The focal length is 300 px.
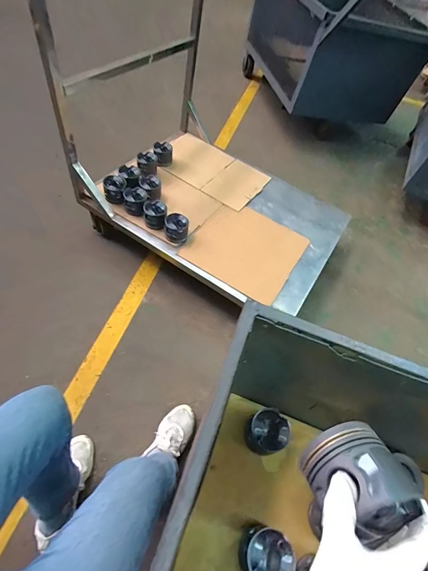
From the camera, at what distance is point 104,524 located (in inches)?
16.59

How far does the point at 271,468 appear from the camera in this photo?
693 mm

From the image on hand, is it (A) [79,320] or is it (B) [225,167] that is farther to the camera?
(B) [225,167]

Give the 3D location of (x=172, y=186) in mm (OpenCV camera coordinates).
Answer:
(-181, -432, 1332)

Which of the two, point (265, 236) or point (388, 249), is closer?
point (265, 236)

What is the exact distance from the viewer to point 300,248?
1.266 m

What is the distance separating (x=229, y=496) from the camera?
0.646 m

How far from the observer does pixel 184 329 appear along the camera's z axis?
1180 mm

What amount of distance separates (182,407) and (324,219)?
1003 millimetres

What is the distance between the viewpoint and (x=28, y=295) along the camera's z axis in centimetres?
121.8

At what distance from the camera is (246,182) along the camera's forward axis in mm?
1457

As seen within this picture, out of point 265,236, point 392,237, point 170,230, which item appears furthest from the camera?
point 392,237

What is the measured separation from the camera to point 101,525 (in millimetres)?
421

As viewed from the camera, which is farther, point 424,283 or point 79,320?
point 424,283

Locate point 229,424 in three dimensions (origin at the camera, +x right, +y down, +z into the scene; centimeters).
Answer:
(3.7, 32.7, 72.0)

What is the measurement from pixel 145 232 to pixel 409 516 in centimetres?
112.7

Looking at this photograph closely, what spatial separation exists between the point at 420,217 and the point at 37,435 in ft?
6.845

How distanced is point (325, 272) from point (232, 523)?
1.058 meters

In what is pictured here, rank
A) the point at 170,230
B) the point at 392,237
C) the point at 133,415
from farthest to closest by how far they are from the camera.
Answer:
the point at 392,237, the point at 170,230, the point at 133,415

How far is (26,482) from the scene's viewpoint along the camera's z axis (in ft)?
1.652

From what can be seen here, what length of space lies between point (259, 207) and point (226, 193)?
16.5cm

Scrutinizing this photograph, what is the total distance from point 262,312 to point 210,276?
64.0 cm

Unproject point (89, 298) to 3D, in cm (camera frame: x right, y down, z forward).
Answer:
(-52.8, 5.7, 129.2)
